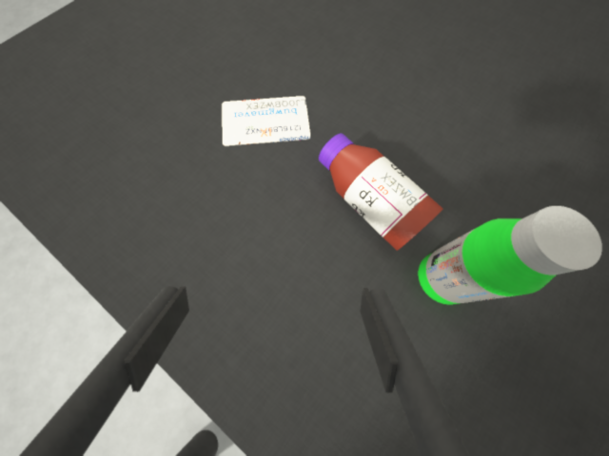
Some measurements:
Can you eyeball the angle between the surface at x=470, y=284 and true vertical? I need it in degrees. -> 0
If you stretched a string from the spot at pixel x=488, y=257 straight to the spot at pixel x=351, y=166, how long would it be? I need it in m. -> 0.109
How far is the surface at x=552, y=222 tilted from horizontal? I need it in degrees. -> 0
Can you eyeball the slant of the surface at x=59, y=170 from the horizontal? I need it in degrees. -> 0
